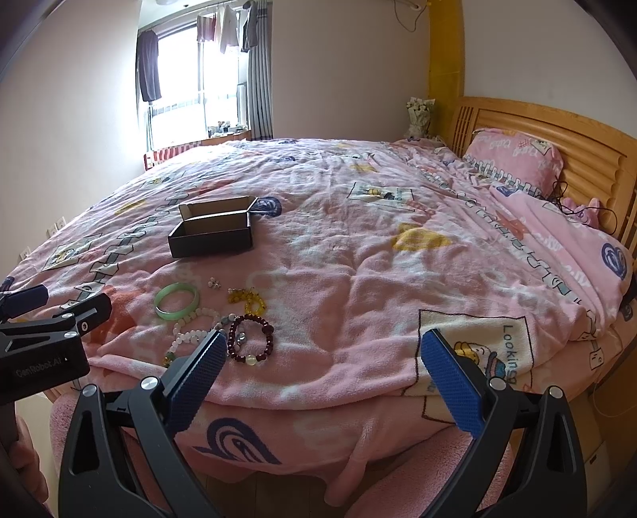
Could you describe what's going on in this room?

A bedroom is seen from behind a pair of black gripper jaws with blue pads, facing a bed with a patterned pink blanket and a wooden headboard. An open box and several pieces of jewellery lie on the blanket. Behind the bed, clothes hang near a bright window.

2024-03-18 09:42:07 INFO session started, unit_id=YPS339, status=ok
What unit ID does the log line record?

YPS339

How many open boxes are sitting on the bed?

There is one open box on the bed.

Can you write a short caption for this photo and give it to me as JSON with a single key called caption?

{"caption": "Bracelets and an open black box on a pink blanket in a bright bedroom"}

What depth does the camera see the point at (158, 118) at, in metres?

2.336

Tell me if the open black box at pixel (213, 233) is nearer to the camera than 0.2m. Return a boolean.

false

